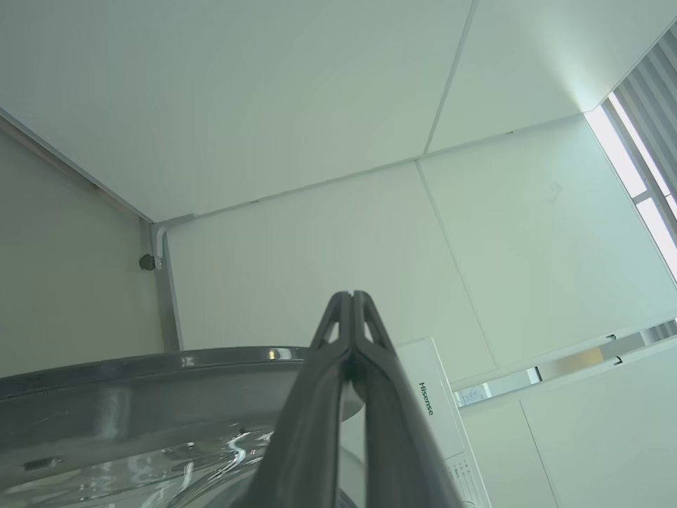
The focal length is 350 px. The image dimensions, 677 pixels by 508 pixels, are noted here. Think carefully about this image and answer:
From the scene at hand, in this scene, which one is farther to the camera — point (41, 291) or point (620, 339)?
point (620, 339)

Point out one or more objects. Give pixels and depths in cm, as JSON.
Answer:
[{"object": "white cabinet", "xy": [637, 423], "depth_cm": 106.3}]

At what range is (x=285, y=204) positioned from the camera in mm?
1302

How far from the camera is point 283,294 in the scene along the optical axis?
3.982 feet

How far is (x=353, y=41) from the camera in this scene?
791 millimetres

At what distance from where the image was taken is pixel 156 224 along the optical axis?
1.29 metres

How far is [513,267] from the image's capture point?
1.21 metres

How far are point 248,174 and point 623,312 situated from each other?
1.38 meters

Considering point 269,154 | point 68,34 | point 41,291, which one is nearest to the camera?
point 68,34

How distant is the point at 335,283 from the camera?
3.976 feet

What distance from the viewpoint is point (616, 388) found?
1092 mm

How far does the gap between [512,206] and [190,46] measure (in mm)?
1141

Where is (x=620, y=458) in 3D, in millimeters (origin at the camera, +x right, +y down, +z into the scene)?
(896, 651, 1043)

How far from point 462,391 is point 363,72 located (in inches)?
39.86

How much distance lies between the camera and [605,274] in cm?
119.0

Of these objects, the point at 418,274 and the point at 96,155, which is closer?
the point at 96,155

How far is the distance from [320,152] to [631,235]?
118.3 cm

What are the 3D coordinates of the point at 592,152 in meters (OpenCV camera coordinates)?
(1.013, -0.403, 1.315)
